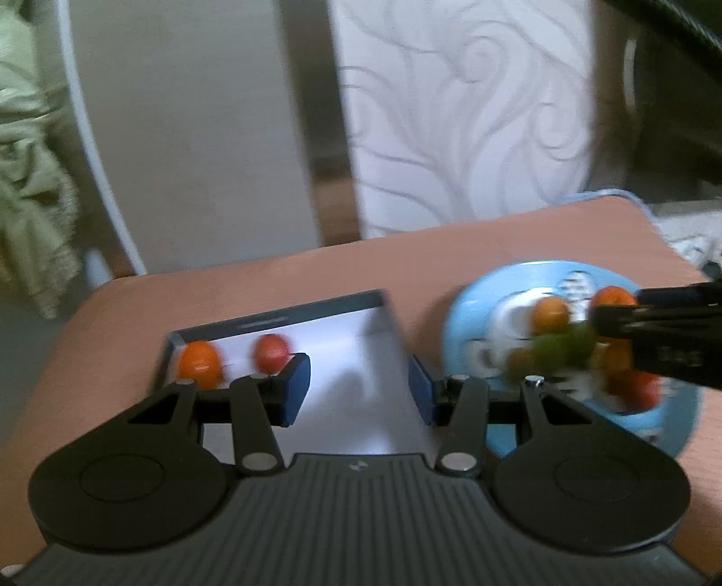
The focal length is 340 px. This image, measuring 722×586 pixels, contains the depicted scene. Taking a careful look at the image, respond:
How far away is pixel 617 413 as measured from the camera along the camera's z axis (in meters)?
0.17

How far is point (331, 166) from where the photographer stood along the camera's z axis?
381 mm

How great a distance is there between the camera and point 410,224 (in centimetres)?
51.3

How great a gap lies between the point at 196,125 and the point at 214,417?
36.5 cm

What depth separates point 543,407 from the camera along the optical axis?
0.268ft

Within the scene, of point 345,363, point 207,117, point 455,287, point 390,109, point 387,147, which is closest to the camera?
point 345,363

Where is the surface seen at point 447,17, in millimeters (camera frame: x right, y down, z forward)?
(114, -349, 329)

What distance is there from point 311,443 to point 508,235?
0.31m

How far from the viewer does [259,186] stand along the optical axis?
0.39 m

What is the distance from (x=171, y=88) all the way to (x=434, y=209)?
0.41 meters

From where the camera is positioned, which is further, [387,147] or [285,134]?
[387,147]

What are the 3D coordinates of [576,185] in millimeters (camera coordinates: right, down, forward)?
(388, -175, 498)

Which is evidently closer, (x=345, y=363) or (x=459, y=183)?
(x=345, y=363)

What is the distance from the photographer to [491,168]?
1.544 ft

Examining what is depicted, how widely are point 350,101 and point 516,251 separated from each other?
277mm

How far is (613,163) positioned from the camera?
1.541 feet

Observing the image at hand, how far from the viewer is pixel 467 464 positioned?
5.9 cm

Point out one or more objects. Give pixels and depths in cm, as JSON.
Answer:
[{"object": "red fruit", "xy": [271, 353], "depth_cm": 23.0}, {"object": "mandarin", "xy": [201, 364], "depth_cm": 21.6}, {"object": "plate", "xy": [479, 292], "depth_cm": 25.2}]
